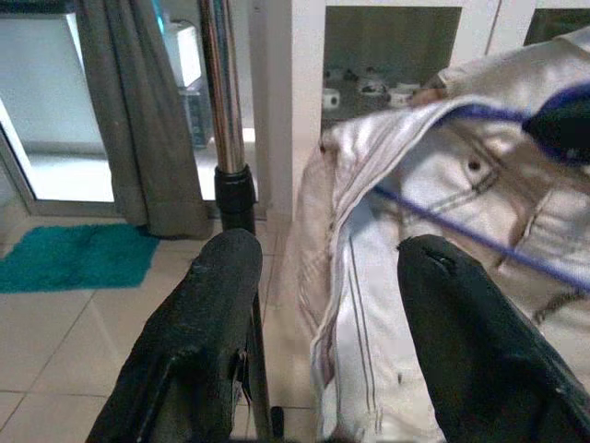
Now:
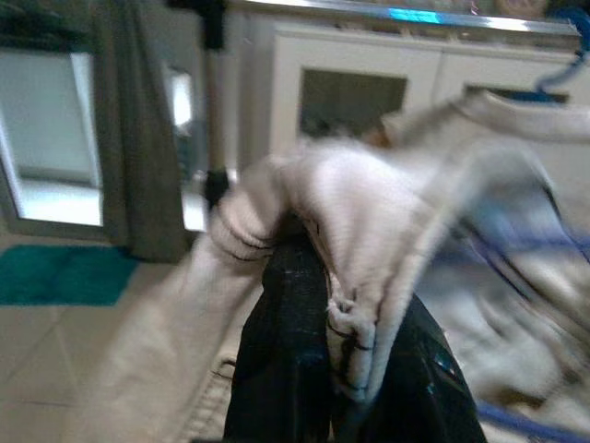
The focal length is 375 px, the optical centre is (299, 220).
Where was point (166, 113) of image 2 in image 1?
[170, 76]
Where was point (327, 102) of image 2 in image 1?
[356, 48]
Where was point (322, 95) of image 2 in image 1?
[350, 39]
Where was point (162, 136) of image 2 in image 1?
[168, 103]
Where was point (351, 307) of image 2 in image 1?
moved
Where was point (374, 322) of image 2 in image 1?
moved
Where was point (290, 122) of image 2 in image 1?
[314, 76]
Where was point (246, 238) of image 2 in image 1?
moved
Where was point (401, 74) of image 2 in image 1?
[448, 3]
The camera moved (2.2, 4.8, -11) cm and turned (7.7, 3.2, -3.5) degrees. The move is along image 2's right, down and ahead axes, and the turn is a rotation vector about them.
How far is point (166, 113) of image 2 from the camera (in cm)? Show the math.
Same point in image 1: (170, 76)
Lens distortion: small
With the camera's turn undone = (170, 76) rotated by (-7.7, -3.2, 3.5) degrees = (160, 121)
Parallax in y = 121 - 113 = 8 px, too small to triangulate
Depth ≈ 106.3 cm
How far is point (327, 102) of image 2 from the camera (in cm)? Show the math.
Same point in image 1: (356, 48)
Lens distortion: small
With the camera's turn undone = (356, 48) rotated by (-7.7, -3.2, 3.5) degrees = (341, 110)
Parallax in x = 341 - 327 = 14 px
Pixels from centre = 341 - 299 = 42 px
Depth = (focal length · move right - pixels from centre · move ahead) / parallax = (375 · 2.2 - 42 · (-11)) / 14 = (825 - (-462)) / 14 = 1287 / 14 = 91.9 cm
